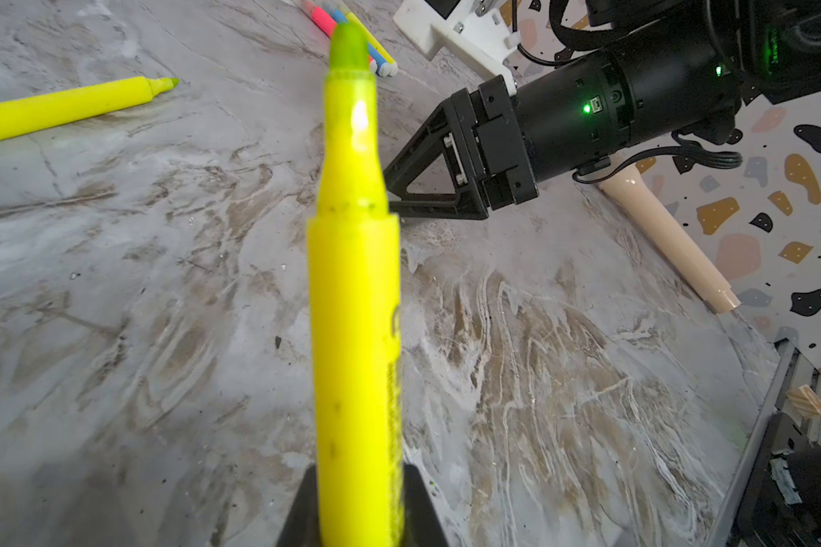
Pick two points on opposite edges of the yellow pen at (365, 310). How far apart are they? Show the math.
Real size ≈ 1.2 cm
Opposite edges: (310, 312), (397, 310)
Size in pixels = √((397 - 310)² + (312 - 310)²) = 87 px
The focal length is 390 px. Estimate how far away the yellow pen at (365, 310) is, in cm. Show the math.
Distance = focal length · real size / size in pixels = 390 · 1.2 / 87 = 5.4 cm
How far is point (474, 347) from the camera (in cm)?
27.3
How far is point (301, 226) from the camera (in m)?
0.265
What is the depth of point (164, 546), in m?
0.146
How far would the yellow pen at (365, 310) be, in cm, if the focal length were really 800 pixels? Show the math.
Distance = focal length · real size / size in pixels = 800 · 1.2 / 87 = 11.0 cm
